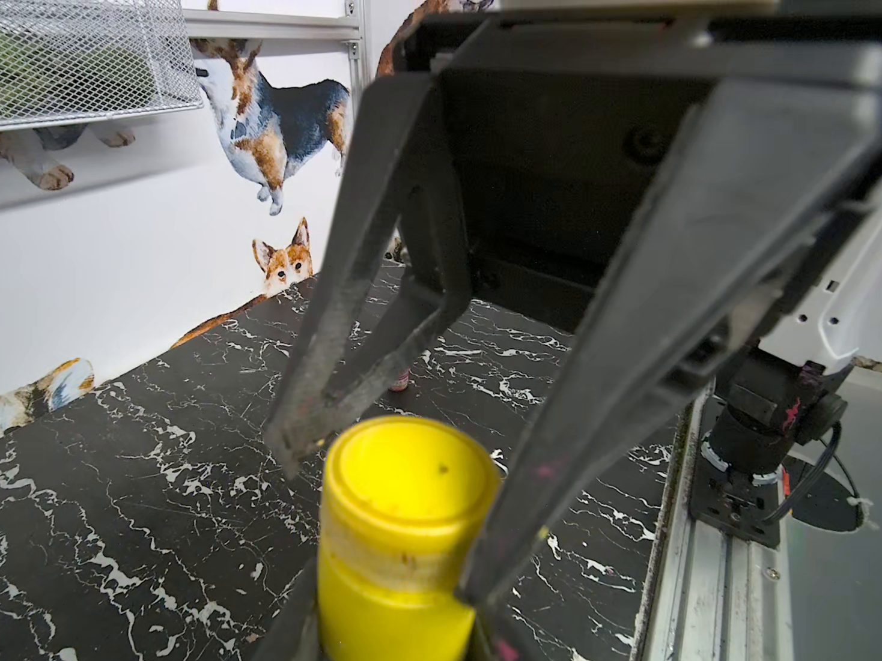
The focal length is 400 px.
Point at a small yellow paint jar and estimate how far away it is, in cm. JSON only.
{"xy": [410, 476], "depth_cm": 6.9}
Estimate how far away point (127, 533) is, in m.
0.402
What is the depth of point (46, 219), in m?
0.527
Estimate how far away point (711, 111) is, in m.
0.054
